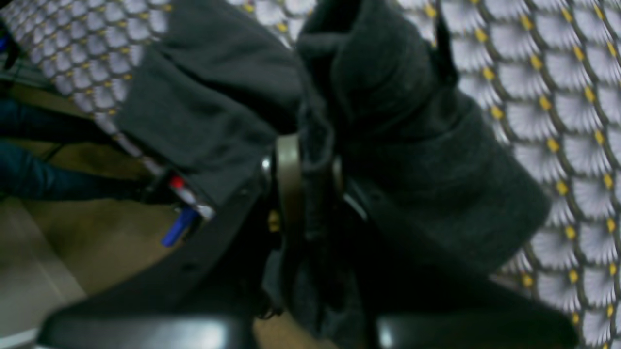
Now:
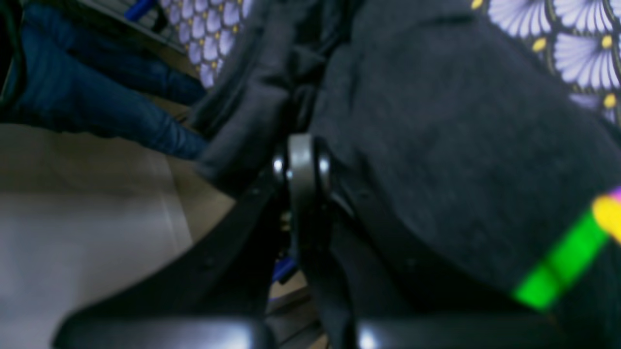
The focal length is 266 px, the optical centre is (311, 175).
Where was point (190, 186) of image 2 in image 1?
[73, 238]
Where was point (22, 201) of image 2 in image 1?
out of view
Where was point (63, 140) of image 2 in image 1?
out of view
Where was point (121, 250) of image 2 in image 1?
out of view
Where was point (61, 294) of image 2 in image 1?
out of view
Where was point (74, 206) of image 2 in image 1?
out of view
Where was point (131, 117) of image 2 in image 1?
out of view
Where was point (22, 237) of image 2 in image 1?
out of view
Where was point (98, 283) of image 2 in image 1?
out of view
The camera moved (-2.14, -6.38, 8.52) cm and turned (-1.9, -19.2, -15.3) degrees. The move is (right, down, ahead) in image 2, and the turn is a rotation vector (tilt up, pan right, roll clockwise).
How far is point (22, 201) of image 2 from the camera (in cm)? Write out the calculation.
Same point in image 1: out of view, so can't triangulate
Depth ≈ 105.6 cm
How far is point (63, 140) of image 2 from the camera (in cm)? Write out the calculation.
Same point in image 1: out of view, so can't triangulate
Depth ≈ 134.6 cm
